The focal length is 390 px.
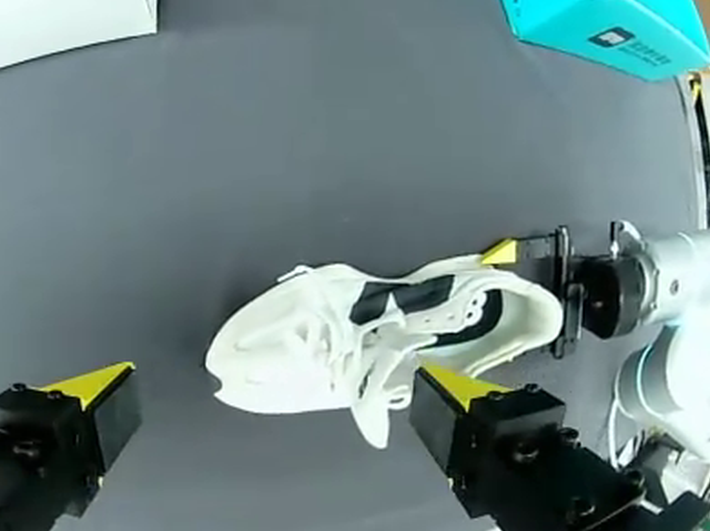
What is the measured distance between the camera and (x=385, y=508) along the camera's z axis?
0.40 m

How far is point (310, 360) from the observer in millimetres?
263

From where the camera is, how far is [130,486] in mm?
302

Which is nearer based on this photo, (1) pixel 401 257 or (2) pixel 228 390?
(2) pixel 228 390

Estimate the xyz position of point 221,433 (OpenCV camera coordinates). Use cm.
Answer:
(-11.8, 16.3, 32.4)

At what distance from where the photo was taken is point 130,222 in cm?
27.7

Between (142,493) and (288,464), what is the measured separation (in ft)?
0.52

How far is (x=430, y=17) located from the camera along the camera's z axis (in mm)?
341

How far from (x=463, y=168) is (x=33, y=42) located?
0.42 metres

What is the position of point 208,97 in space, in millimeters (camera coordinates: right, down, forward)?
(-120, -142, 285)

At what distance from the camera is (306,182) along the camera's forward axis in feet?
1.05

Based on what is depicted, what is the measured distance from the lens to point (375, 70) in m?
0.33

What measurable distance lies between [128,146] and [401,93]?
9.99 inches

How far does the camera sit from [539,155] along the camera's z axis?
402 mm

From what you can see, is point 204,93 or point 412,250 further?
point 412,250

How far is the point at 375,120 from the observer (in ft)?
1.10

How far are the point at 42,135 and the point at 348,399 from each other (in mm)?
339

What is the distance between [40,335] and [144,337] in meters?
0.11

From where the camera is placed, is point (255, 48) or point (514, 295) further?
point (514, 295)

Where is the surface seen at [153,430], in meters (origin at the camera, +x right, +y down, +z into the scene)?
(-0.180, 0.162, 0.304)

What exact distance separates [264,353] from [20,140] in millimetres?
288
